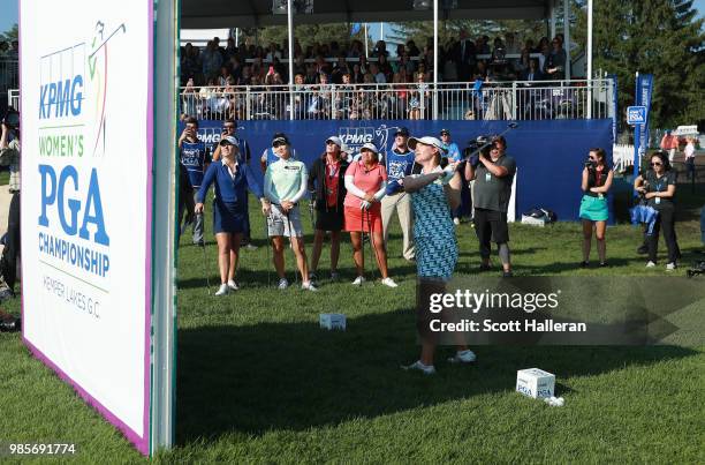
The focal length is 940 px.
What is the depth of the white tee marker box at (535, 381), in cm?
694.5
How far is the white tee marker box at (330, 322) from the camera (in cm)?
925.0
